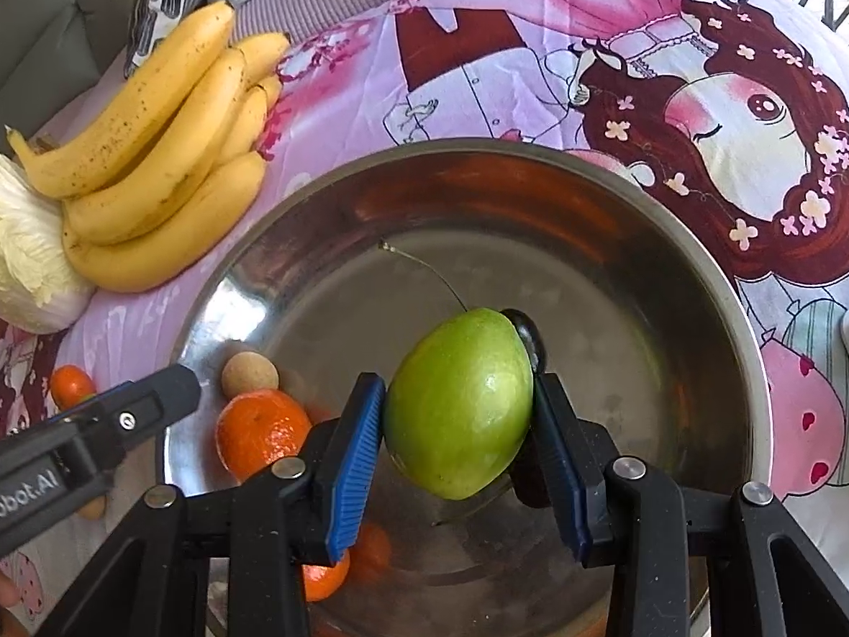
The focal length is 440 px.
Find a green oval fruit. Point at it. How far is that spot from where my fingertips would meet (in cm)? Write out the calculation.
Where the fingertips would meet: pixel (456, 389), depth ~ 12.9 cm
Green oval fruit: pixel (458, 405), depth ~ 10.2 cm
Ahead = object depth - fingertip depth = 10.2 - 12.9 = -2.7 cm
Right of the fingertips ~ 0.0 cm
Down from the fingertips ~ -0.4 cm
Total distance = sqrt(ahead**2 + right**2 + down**2) = sqrt((-2.7)**2 + 0.0**2 + (-0.4)**2) = 2.7 cm
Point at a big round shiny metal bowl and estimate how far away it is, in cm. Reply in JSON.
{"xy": [482, 603], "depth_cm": 12.6}
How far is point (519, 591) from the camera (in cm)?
12.5
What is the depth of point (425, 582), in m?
0.14
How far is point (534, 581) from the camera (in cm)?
12.6
